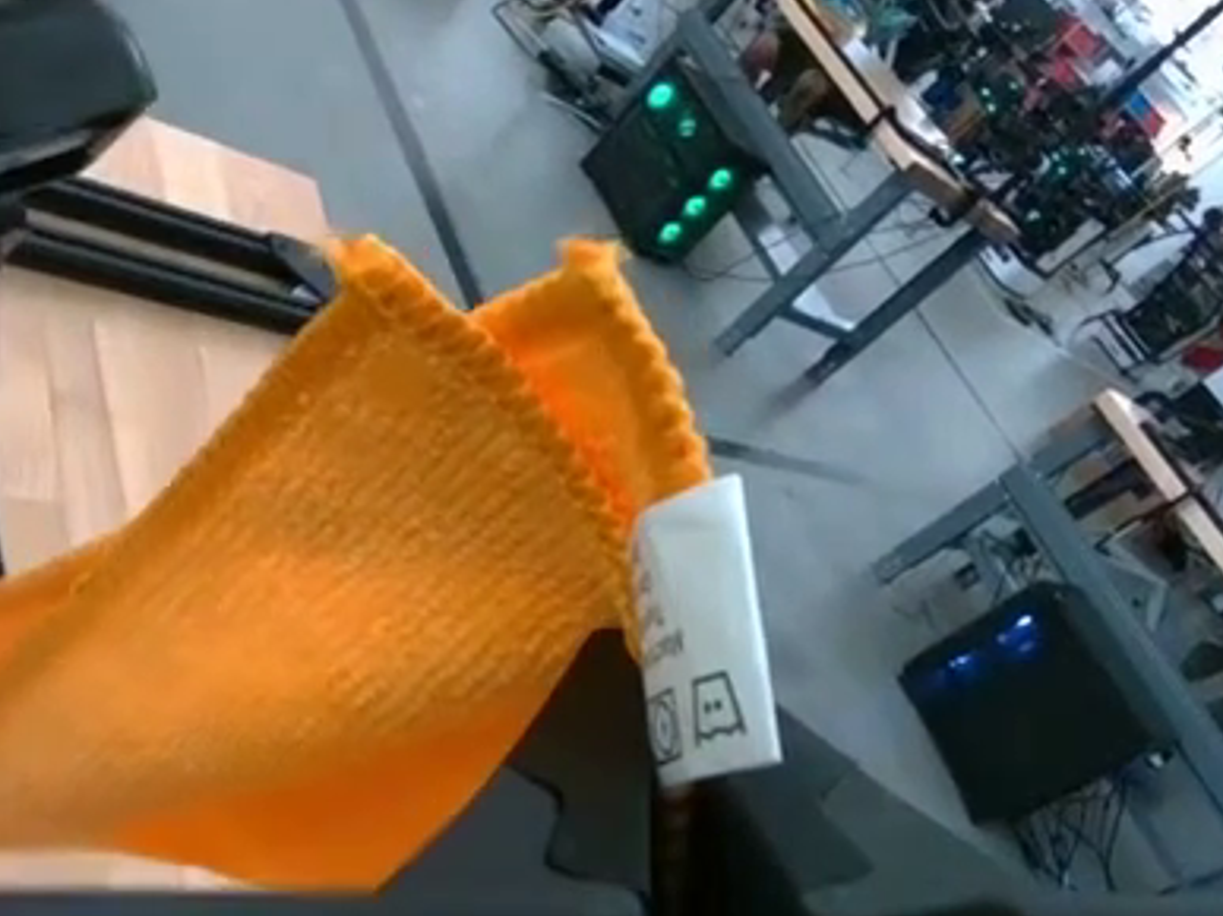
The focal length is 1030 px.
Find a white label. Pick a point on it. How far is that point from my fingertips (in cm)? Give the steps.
Where the fingertips would meet: at (624, 689), depth ≈ 10.9 cm
White label: at (699, 668), depth ≈ 8.1 cm
Forward = object depth − fingertip depth = 8.1 − 10.9 = -2.8 cm
Right of the fingertips ≈ 0.3 cm
Down from the fingertips ≈ -0.6 cm
Straight-line distance = √(forward² + right² + down²) = √((-2.8)² + 0.3² + (-0.6)²) = 2.9 cm
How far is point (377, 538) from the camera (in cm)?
12.2
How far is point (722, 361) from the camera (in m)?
3.383
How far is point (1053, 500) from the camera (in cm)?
285.7
